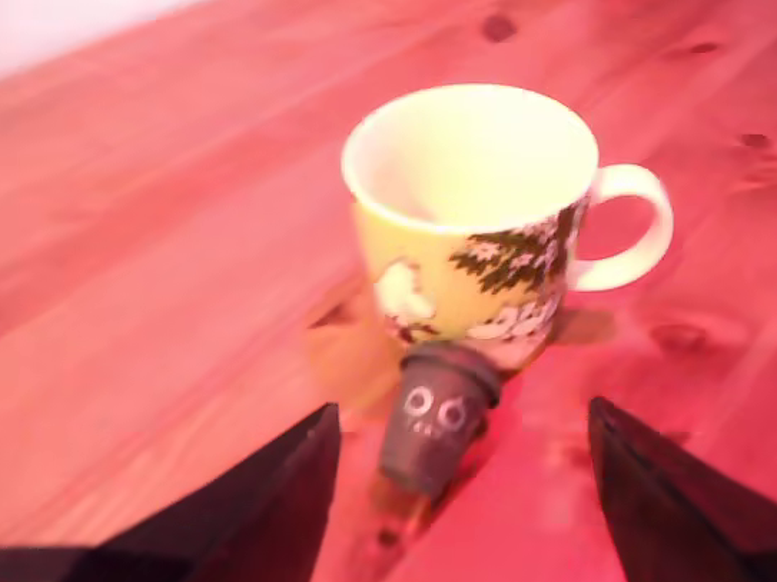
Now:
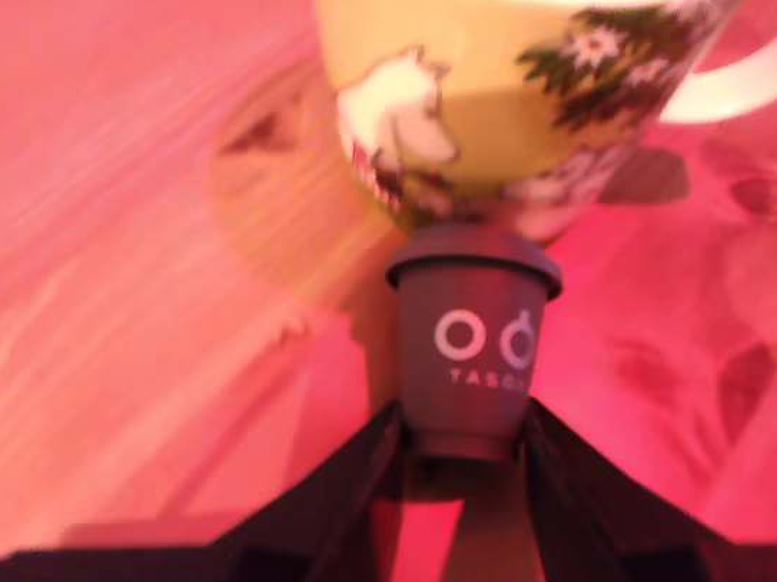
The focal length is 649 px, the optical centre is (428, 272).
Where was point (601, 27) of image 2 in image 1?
[484, 242]
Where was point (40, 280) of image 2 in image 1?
[201, 407]
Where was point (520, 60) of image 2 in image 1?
[450, 260]
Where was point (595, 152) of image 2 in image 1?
[516, 306]
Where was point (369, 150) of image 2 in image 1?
[390, 316]
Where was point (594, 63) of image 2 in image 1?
[488, 258]
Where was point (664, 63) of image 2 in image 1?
[532, 256]
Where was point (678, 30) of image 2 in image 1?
[529, 240]
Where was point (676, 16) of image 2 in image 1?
[522, 234]
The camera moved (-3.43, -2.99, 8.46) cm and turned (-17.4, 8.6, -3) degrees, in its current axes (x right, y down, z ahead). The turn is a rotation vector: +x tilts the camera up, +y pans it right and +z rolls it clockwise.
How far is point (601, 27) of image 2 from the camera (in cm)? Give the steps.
In image 1: (484, 242)
Lens distortion: small
Without the rotation = (484, 242) rotated by (17.4, -8.6, 3) degrees = (393, 36)
Shift in x = 393 - 601 = -208 px
Pixels from centre = 393 - 428 = -35 px
Depth = (focal length * move right - pixels from centre * move ahead) / shift = (649 * (-3.43) - (-35) * 8.46) / (-208) = (-2226.07 - (-296.1)) / (-208) = -1929.97 / (-208) = 9.3 cm
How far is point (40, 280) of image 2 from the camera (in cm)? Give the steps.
In image 1: (201, 407)
Lens distortion: small
Without the rotation = (201, 407) rotated by (17.4, -8.6, 3) degrees = (86, 194)
Shift in y = 194 - 280 = -86 px
Pixels from centre = 194 - 272 = -78 px
Depth = (focal length * move down - pixels from centre * move ahead) / shift = (649 * (-2.99) - (-78) * 8.46) / (-86) = (-1940.51 - (-659.88)) / (-86) = -1280.63 / (-86) = 14.9 cm
